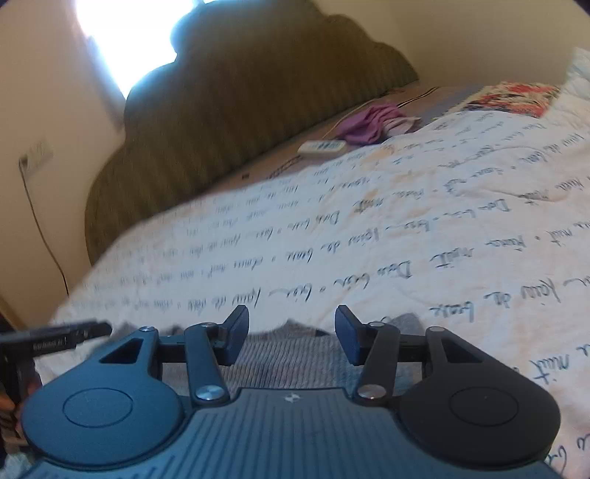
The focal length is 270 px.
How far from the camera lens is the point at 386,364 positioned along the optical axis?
69mm

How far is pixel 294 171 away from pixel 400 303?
0.613 m

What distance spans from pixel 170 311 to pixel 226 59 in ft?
3.431

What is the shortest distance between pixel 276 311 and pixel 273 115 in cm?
104.9

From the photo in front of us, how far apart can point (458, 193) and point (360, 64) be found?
4.495 ft

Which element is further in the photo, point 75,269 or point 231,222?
point 75,269

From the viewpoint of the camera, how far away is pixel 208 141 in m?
0.996

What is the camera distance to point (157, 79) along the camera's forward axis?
0.823 meters

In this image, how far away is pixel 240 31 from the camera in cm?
91.2

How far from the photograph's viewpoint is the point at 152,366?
70 millimetres

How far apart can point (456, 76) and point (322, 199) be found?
163.9 cm

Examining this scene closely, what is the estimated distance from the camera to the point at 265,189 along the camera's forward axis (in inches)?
22.74

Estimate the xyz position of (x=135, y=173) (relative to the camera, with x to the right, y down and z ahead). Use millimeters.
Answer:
(-581, -279, 887)

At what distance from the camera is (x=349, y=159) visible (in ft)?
1.706

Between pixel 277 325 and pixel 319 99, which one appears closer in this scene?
pixel 277 325

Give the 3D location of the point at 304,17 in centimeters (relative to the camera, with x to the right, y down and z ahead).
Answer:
(6.4, -115.6, 102.8)

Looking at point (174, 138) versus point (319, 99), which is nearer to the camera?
point (174, 138)

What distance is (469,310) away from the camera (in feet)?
0.572

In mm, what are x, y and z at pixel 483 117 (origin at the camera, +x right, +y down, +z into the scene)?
(366, -249, 389)

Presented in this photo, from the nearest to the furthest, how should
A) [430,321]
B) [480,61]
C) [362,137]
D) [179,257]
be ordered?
[430,321] → [179,257] → [362,137] → [480,61]

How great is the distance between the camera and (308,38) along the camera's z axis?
1073mm

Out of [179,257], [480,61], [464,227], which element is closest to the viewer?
[464,227]

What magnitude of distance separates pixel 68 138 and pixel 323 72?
1191mm
